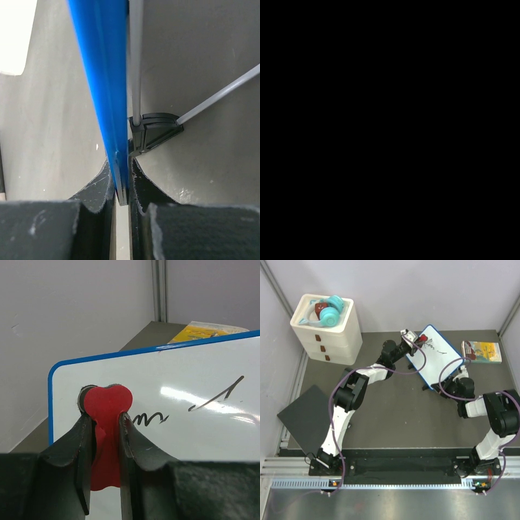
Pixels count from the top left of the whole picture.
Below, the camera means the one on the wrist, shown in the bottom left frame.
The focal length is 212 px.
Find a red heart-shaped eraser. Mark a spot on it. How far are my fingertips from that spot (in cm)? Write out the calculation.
Where the fingertips would meet: pixel (105, 417), depth ≈ 14.9 cm
Red heart-shaped eraser: pixel (107, 402), depth ≈ 13.6 cm
Ahead = object depth - fingertip depth = 13.6 - 14.9 = -1.3 cm
Right of the fingertips ≈ 0.1 cm
Down from the fingertips ≈ -1.2 cm
Total distance = √(ahead² + right² + down²) = √((-1.3)² + 0.1² + (-1.2)²) = 1.8 cm
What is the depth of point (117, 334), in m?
0.515
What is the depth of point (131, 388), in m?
0.212
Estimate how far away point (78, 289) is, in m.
0.387
